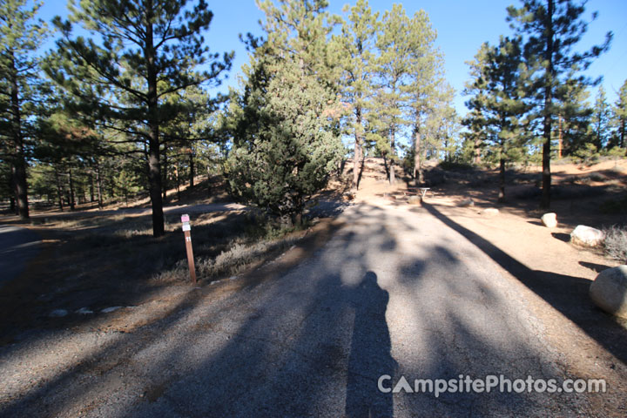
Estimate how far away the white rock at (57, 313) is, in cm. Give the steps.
Opposite edges: (49, 313), (68, 313)
Actual span ~ 30.0 cm
Span in pixels = 68 - 49 = 19 px
Focal length ~ 250 px
Distance = focal length * actual span / span in pixels = 250 * 30.0 / 19 = 394.7 cm
